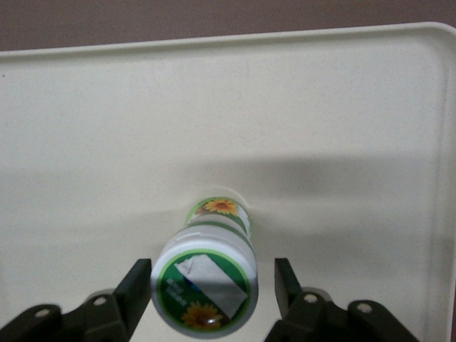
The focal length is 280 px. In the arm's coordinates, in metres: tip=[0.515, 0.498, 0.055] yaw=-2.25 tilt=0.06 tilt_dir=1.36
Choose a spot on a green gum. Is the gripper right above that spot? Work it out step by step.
Green gum: pixel (206, 282)
Where the gripper would land: (214, 265)
Offset right in the picture ≈ 0.000 m
Offset up in the picture ≈ 0.008 m (as if seen from straight overhead; perspective puts the point's pixel below the landing spot)
Picture right, in the arm's axes = (cos(yaw), sin(yaw)) = (cos(-2.25), sin(-2.25)) = (-0.628, -0.778)
Picture up, in the arm's axes = (-sin(yaw), cos(yaw)) = (0.778, -0.628)
Move = offset right × picture right + offset up × picture up = 0.000 × (-0.628, -0.778) + 0.008 × (0.778, -0.628) = (0.006, -0.005) m
Goal = tip + move = (0.515, 0.498) + (0.006, -0.005) = (0.521, 0.493) m
Length of the move = √(0.006² + (-0.005)²) = 0.008 m
Lined up (within 0.02 m)? 0.008 < 0.02, so yes
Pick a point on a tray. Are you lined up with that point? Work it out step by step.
Tray: pixel (342, 107)
Where the gripper would land: (214, 265)
Offset right in the picture ≈ 0.088 m
Offset up in the picture ≈ 0.090 m
Picture right, in the arm's axes = (cos(yaw), sin(yaw)) = (cos(-2.25), sin(-2.25)) = (-0.628, -0.778)
Picture up, in the arm's axes = (-sin(yaw), cos(yaw)) = (0.778, -0.628)
Move = offset right × picture right + offset up × picture up = 0.088 × (-0.628, -0.778) + 0.090 × (0.778, -0.628) = (0.015, -0.125) m
Goal = tip + move = (0.515, 0.498) + (0.015, -0.125) = (0.530, 0.373) m
Length of the move = √(0.015² + (-0.125)²) = 0.126 m
Lined up (within 0.02 m)? 0.126 ≥ 0.02, so no
